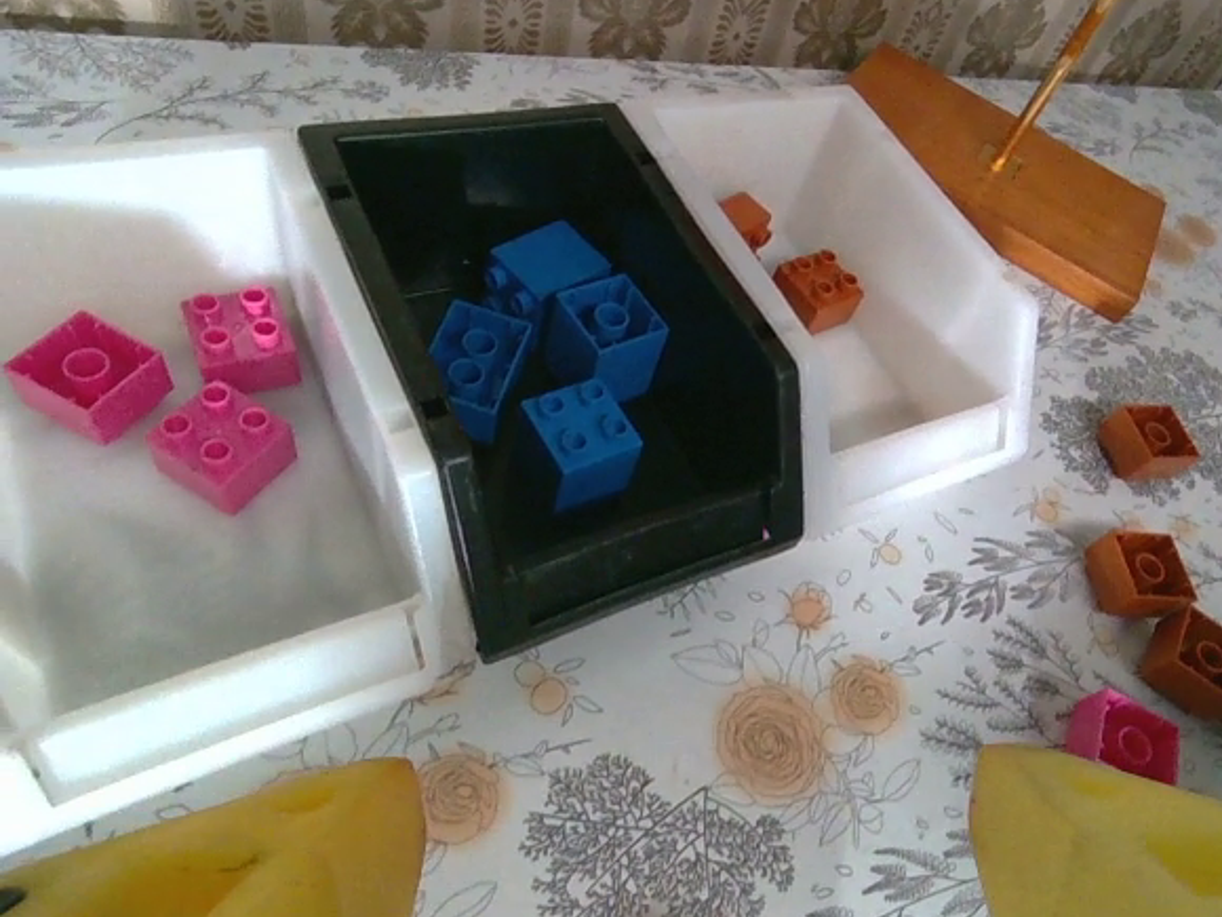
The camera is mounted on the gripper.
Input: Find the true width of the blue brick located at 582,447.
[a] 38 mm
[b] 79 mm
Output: [a] 38 mm
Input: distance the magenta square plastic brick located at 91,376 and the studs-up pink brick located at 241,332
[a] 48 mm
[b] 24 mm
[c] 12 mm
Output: [a] 48 mm
